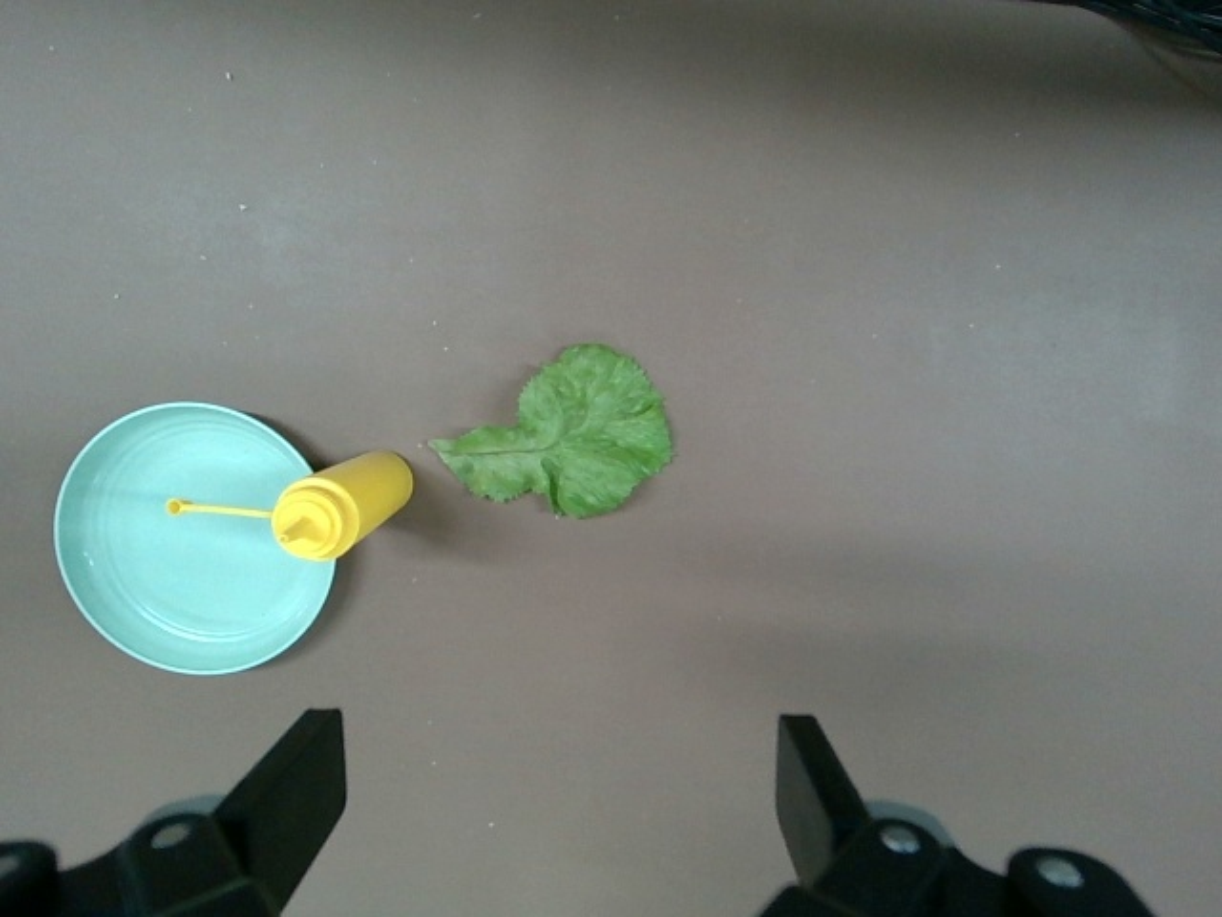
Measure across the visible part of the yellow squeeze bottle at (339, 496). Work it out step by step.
Actual size ≈ 4.4 cm
Opposite edges: (326, 470), (360, 537)
Size in the image = √((360 − 326)² + (537 − 470)²) = 75 px
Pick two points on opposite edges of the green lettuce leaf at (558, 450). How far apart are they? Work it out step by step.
Actual size ≈ 14.4 cm
Opposite edges: (489, 498), (651, 387)
Size in the image = √((651 − 489)² + (498 − 387)²) = 196 px
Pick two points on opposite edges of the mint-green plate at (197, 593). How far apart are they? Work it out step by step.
Actual size ≈ 20.1 cm
Opposite edges: (157, 405), (222, 672)
Size in the image = √((222 − 157)² + (672 − 405)²) = 275 px
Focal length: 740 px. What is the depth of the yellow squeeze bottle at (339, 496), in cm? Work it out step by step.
Distance from the camera = focal length × actual size / size in the image = 740 × 4.4 / 75 = 43.4 cm
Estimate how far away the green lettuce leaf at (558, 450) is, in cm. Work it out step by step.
Distance from the camera = focal length × actual size / size in the image = 740 × 14.4 / 196 = 54.4 cm
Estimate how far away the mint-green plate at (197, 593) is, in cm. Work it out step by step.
Distance from the camera = focal length × actual size / size in the image = 740 × 20.1 / 275 = 54.1 cm
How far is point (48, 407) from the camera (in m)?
0.536
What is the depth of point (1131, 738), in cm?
58.6
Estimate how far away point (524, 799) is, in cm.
58.0
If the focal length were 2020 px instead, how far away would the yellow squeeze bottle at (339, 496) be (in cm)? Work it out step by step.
Distance from the camera = focal length × actual size / size in the image = 2020 × 4.4 / 75 = 118.5 cm
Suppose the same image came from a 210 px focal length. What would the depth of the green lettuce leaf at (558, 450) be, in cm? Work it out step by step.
Distance from the camera = focal length × actual size / size in the image = 210 × 14.4 / 196 = 15.4 cm
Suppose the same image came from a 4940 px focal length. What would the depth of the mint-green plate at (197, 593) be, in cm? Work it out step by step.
Distance from the camera = focal length × actual size / size in the image = 4940 × 20.1 / 275 = 361.1 cm
